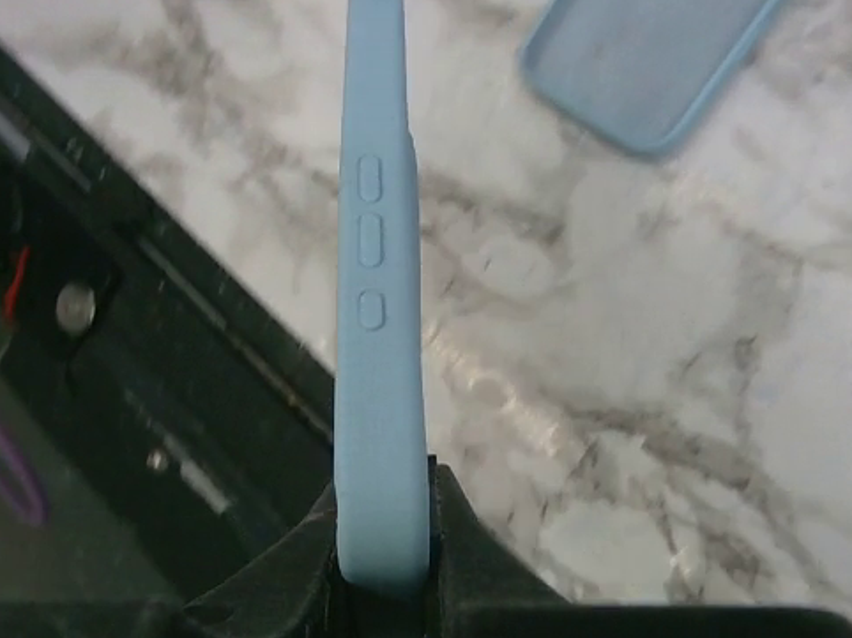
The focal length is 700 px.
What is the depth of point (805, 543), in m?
0.253
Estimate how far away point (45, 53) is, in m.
0.400
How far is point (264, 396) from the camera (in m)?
0.350
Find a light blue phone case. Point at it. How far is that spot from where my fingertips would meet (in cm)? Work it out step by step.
Where the fingertips would meet: pixel (398, 481), depth ≈ 14.9 cm
Light blue phone case: pixel (380, 428), depth ≈ 9.1 cm
Ahead = object depth - fingertip depth = 9.1 - 14.9 = -5.8 cm
Right of the fingertips ≈ 0.0 cm
Down from the fingertips ≈ -1.5 cm
Distance = sqrt(ahead^2 + right^2 + down^2) = sqrt((-5.8)^2 + 0.0^2 + (-1.5)^2) = 6.0 cm
